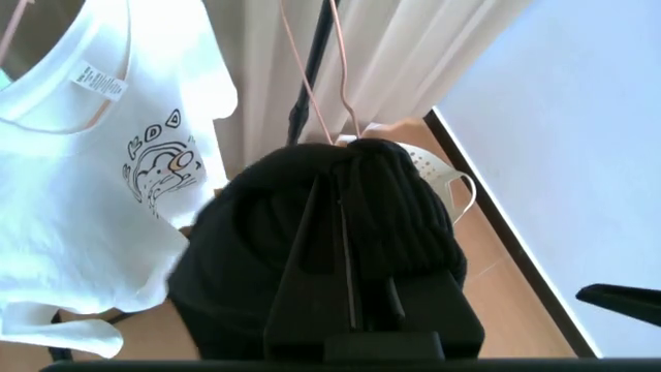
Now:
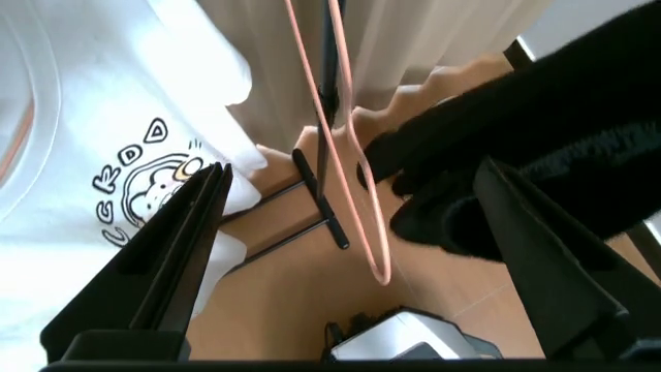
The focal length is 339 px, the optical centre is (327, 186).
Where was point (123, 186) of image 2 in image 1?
[138, 159]
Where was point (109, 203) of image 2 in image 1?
[129, 168]
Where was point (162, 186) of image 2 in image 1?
[158, 171]
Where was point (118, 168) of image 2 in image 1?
[141, 142]
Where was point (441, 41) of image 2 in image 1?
[375, 101]
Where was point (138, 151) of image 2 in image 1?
[158, 131]
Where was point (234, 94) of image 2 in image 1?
[222, 109]
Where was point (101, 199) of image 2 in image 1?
[126, 162]
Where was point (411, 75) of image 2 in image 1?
[351, 126]
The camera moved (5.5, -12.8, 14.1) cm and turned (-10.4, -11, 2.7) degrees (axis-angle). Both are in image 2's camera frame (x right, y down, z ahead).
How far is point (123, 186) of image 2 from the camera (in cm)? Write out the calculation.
Match in image 1: (138, 159)
Lens distortion: small
Corrected for the turn = (138, 159) rotated by (10.4, 11, -2.7) degrees = (210, 107)
Disparity in x = 210 - 123 = 87 px
Pixels from centre = 210 - 327 = -117 px
Depth = (focal length · move right - pixels from centre · move ahead) / disparity = (339 · 5.5 - (-117) · 14.1) / 87 = (1864.5 - (-1649.7)) / 87 = 3514.2 / 87 = 40.4 cm
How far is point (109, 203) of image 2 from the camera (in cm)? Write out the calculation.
Match in image 1: (129, 168)
Lens distortion: small
Corrected for the turn = (129, 168) rotated by (10.4, 11, -2.7) degrees = (203, 117)
Disparity in x = 203 - 109 = 94 px
Pixels from centre = 203 - 327 = -124 px
Depth = (focal length · move right - pixels from centre · move ahead) / disparity = (339 · 5.5 - (-124) · 14.1) / 94 = (1864.5 - (-1748.4)) / 94 = 3612.9 / 94 = 38.4 cm
